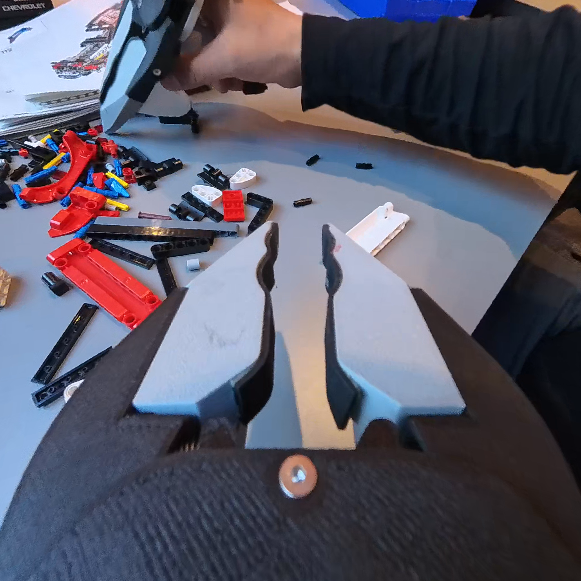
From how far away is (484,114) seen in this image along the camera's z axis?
23.4 cm

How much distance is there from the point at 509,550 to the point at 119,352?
0.262 ft

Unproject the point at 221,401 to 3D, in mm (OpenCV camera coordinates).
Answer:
(-14, 22, 69)

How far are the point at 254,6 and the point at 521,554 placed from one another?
31.6cm

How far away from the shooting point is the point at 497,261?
0.844ft

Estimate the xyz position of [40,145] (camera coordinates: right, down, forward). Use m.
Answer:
(-0.210, -0.124, 0.261)

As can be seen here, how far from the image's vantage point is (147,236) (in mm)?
229

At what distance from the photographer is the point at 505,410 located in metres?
0.065

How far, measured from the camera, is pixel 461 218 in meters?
0.280

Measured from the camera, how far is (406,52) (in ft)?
0.740

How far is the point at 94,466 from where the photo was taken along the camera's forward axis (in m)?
0.060

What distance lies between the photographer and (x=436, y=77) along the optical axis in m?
0.229

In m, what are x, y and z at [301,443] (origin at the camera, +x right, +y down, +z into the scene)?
(0.006, 0.079, 0.178)

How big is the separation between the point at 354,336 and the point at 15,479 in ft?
0.583

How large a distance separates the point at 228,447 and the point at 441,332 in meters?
0.056

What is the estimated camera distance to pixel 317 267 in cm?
23.6

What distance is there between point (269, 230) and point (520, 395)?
3.57 inches
